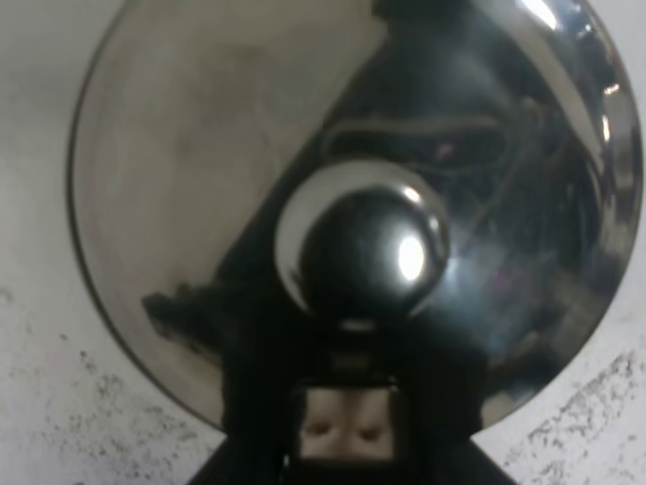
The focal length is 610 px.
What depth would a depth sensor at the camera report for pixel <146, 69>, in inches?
6.1
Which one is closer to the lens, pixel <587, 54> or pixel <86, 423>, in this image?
pixel <587, 54>
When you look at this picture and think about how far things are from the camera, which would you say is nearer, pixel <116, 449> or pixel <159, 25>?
pixel <159, 25>
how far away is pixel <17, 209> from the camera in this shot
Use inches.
6.8
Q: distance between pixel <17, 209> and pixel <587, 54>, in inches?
6.1
